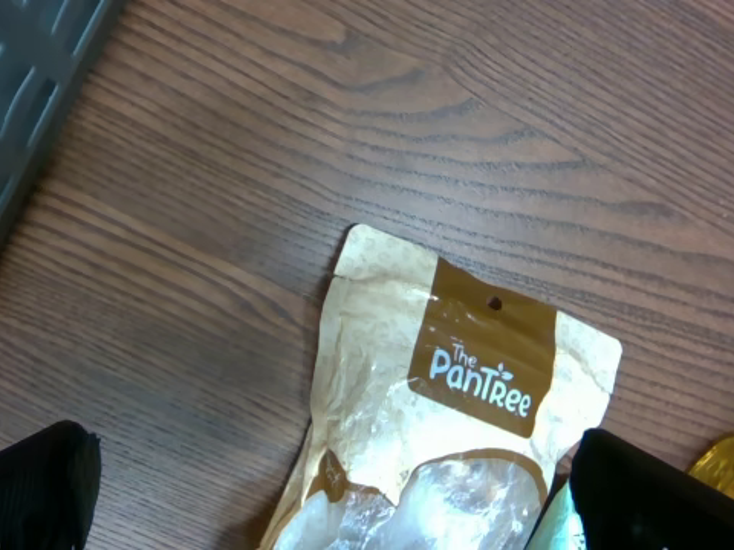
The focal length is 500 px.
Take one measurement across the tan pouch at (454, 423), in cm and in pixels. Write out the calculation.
Physical size ~ 12.5 cm
Opposite edges: (313, 386), (564, 452)
Size in the image = sqrt((564 - 313)**2 + (452 - 386)**2) = 260 px
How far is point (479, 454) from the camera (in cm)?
21.9
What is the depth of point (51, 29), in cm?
15.9
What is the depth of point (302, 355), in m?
0.24
